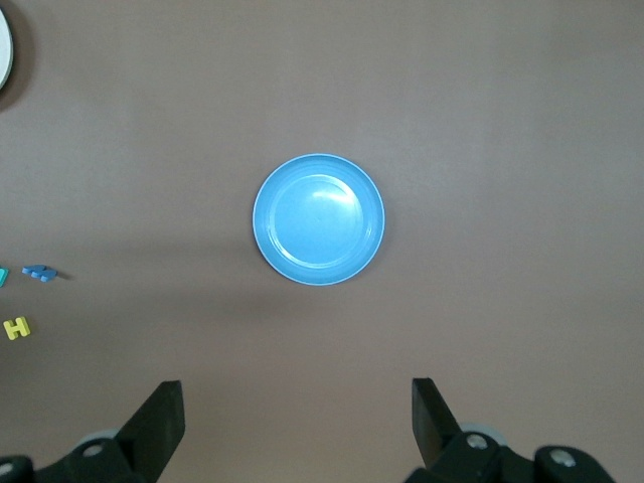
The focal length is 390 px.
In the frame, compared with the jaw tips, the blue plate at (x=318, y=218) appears higher.
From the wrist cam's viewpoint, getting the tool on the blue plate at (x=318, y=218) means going up.
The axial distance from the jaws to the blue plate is 18in.
